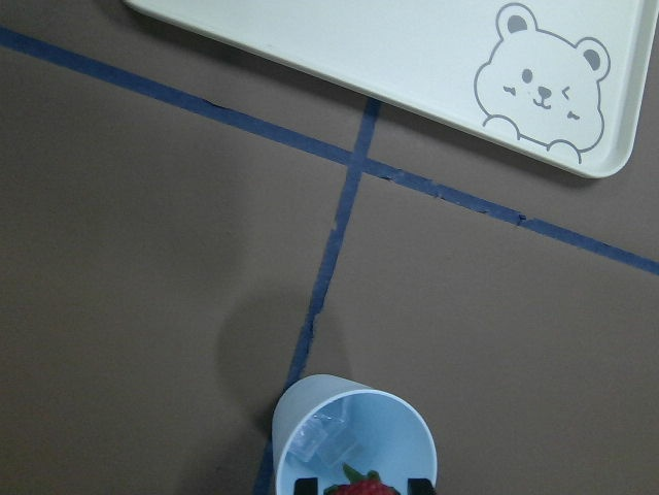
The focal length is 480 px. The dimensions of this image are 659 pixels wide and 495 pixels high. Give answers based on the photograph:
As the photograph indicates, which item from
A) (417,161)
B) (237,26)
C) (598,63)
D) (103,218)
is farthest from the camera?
(598,63)

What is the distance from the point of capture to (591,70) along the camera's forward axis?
359 mm

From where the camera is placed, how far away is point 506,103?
0.34 metres

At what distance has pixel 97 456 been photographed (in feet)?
0.87

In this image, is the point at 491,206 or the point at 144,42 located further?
the point at 491,206

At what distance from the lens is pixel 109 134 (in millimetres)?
273

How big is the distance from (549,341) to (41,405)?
1.066ft

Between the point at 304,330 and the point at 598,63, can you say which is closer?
the point at 304,330

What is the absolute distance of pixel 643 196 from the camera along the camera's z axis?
0.37 meters

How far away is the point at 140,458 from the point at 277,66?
0.24 metres

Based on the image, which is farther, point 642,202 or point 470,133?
point 642,202

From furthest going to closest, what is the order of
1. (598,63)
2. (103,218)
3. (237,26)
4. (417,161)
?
1. (598,63)
2. (417,161)
3. (237,26)
4. (103,218)

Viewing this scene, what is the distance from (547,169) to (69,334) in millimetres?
329

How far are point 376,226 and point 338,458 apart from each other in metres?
0.14

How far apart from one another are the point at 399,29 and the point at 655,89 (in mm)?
219

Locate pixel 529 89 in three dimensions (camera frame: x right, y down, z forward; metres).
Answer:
(0.144, -0.116, 0.344)

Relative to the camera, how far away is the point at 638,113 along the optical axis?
36.0 centimetres

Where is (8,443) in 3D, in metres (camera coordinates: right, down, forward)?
(-0.172, 0.103, 0.254)

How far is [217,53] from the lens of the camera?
290mm

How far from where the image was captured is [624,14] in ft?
1.21

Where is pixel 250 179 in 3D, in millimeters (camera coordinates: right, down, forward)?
(-48, -43, 292)

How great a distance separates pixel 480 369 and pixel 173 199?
0.751ft

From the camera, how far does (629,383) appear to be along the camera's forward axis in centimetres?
35.9
